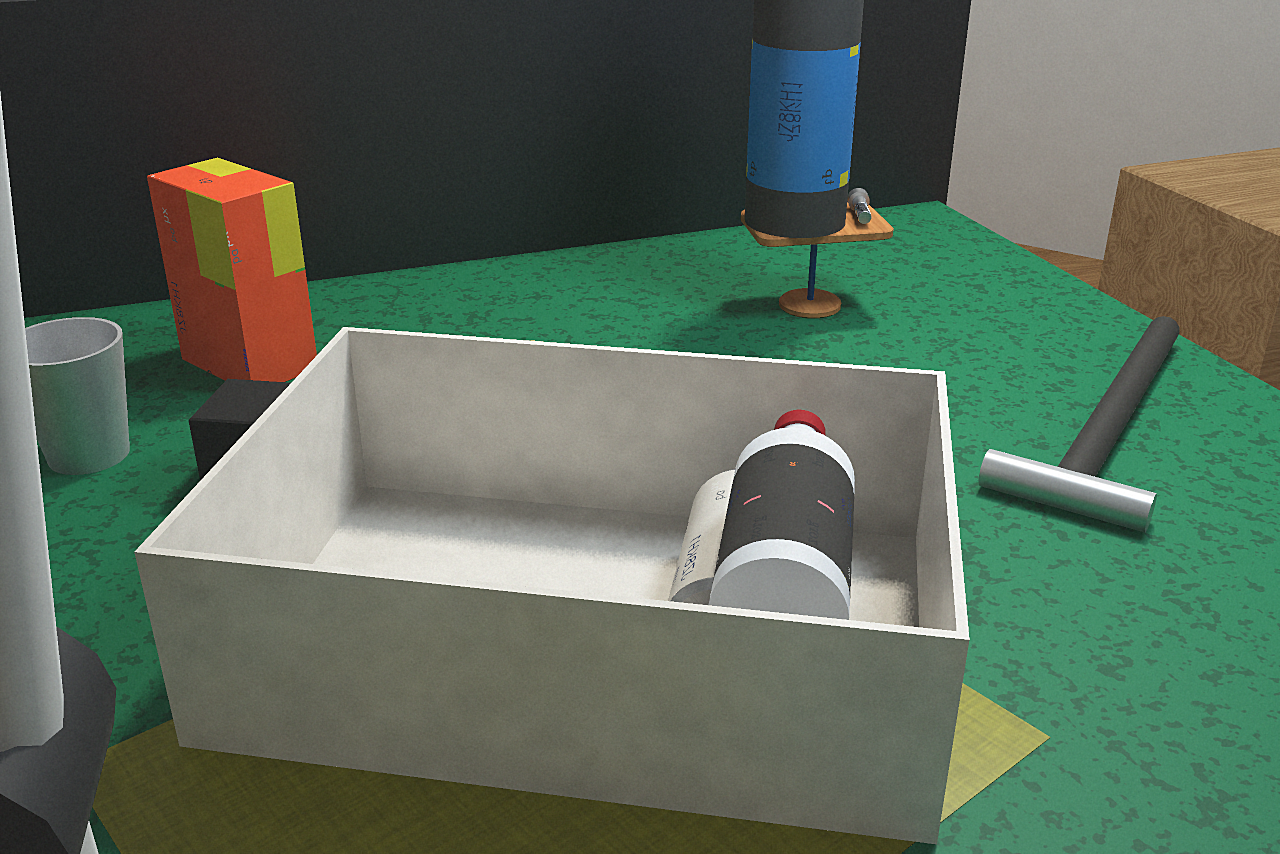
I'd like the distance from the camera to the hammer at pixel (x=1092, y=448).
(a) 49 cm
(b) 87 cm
b
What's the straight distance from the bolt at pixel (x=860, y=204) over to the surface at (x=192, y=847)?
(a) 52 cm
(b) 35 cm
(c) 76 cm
c
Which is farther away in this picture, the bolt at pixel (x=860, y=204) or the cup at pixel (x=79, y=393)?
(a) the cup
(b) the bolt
b
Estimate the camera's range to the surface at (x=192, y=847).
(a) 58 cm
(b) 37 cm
a
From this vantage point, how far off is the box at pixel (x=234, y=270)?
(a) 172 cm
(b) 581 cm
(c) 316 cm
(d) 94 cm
d
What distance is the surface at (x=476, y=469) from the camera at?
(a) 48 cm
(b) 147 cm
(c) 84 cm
c
